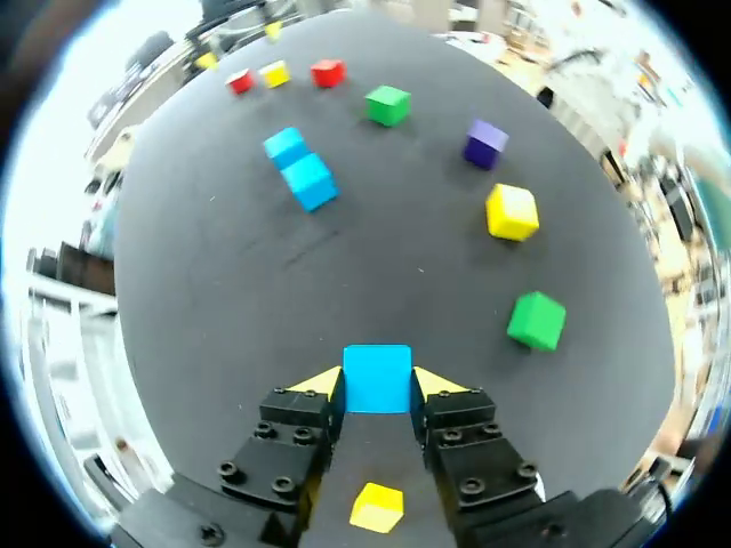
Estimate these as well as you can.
Seen from the camera, the surface at <467, 243> lies at a depth of eighteen centimetres.
The z-distance from the camera to the surface at <331, 322> is seventeen centimetres.
The segment joining the surface at <467, 243> and the surface at <331, 322> has a length of twelve centimetres.
The distance between the lens and the surface at <551, 122> is twenty-one centimetres.
Straight-line distance, the surface at <364, 107> to the surface at <551, 122>: twenty-five centimetres.
